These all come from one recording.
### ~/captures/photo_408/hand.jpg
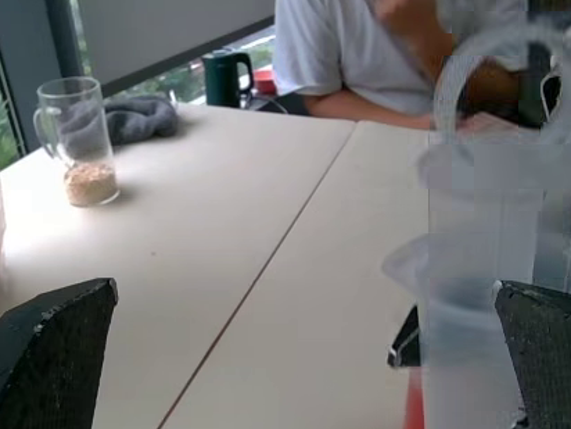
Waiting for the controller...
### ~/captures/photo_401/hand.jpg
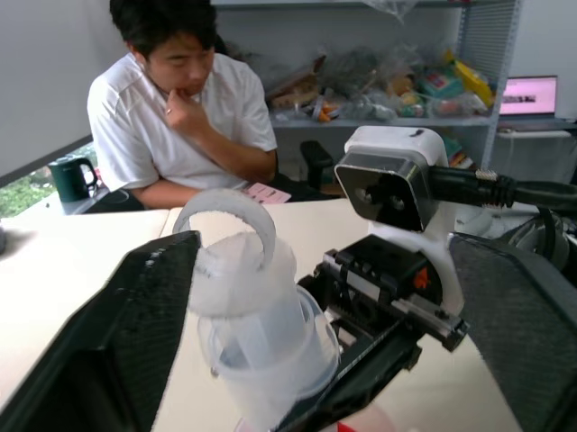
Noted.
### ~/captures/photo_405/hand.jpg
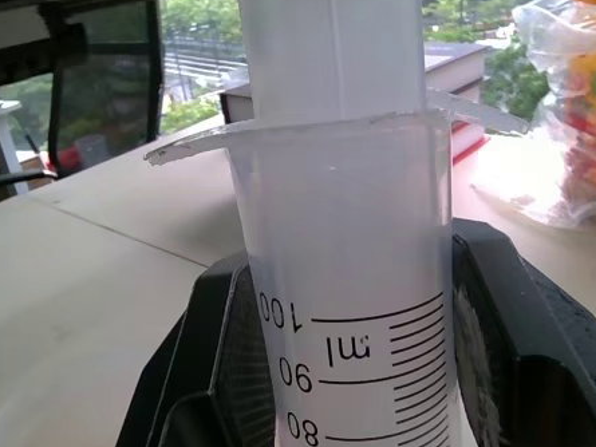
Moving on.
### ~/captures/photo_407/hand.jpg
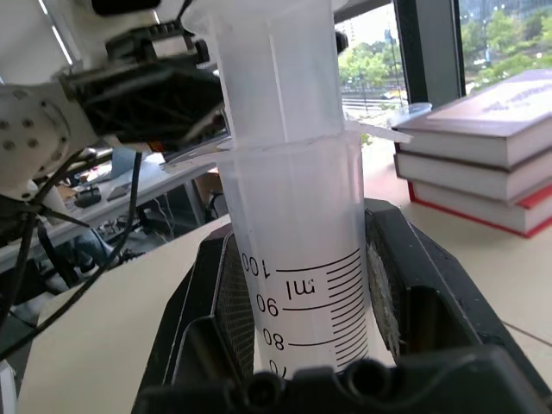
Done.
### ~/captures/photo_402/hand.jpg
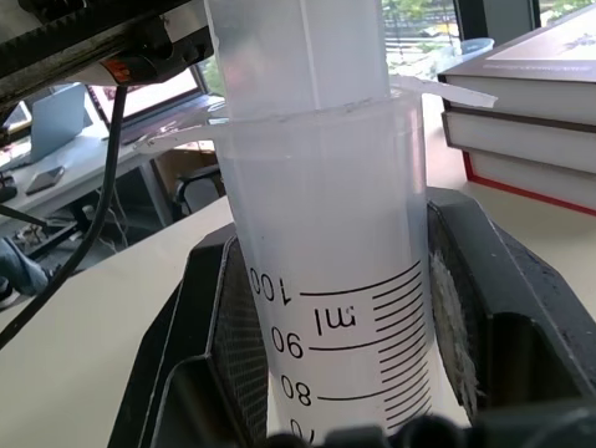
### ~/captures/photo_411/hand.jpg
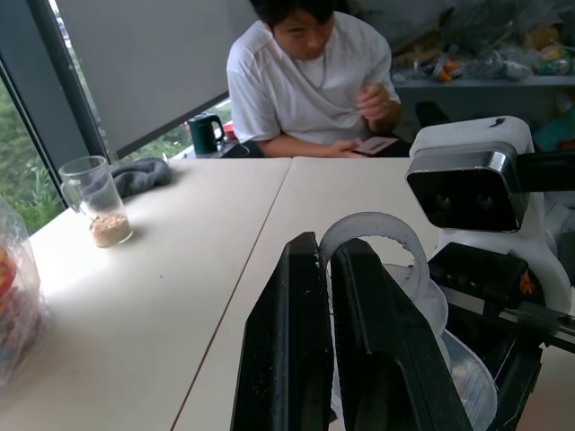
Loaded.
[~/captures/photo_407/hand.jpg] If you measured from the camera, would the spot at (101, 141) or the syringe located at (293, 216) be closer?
Measured from the camera, the closer of the spot at (101, 141) and the syringe located at (293, 216) is the syringe located at (293, 216).
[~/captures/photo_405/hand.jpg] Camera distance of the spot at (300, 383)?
The camera sees the spot at (300, 383) at a depth of 3.3 inches.
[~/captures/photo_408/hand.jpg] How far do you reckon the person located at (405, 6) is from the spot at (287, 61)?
The direct distance between the person located at (405, 6) and the spot at (287, 61) works out to 8.8 inches.
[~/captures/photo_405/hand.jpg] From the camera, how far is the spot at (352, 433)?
Looking through the camera, the spot at (352, 433) is about 3.3 inches away.
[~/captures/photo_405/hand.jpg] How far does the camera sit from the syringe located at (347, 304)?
The camera is separated from the syringe located at (347, 304) by 3.1 inches.
